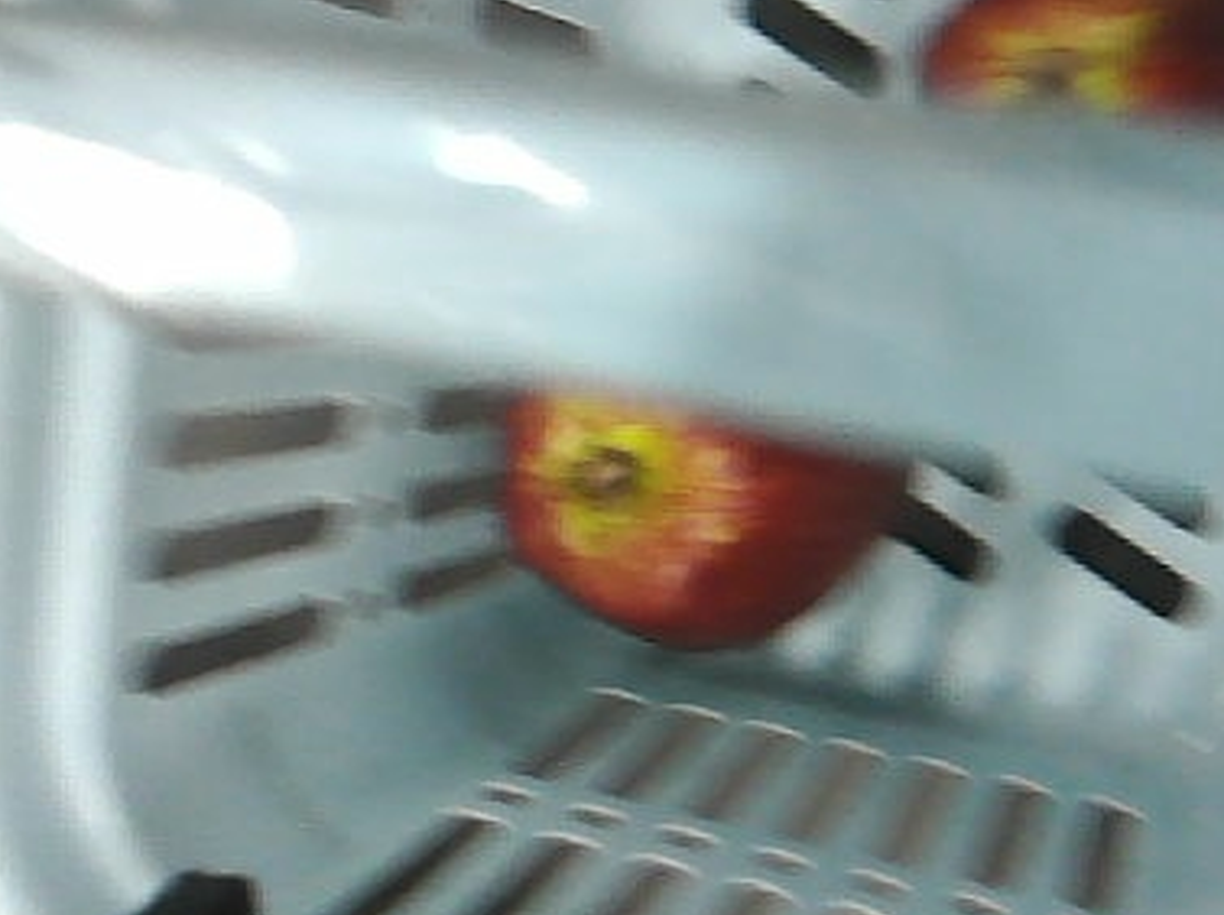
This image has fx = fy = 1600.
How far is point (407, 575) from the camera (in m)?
0.281
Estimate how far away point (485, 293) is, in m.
0.089
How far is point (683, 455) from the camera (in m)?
0.251
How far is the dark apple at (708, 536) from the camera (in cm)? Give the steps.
Actual size ≈ 5.9 cm
Opposite edges: (506, 486), (849, 572)
Apparent size = sqrt((849 - 506)^2 + (572 - 486)^2) = 354 px
Distance = focal length * actual size / apparent size = 1600 * 5.9 / 354 = 26.7 cm
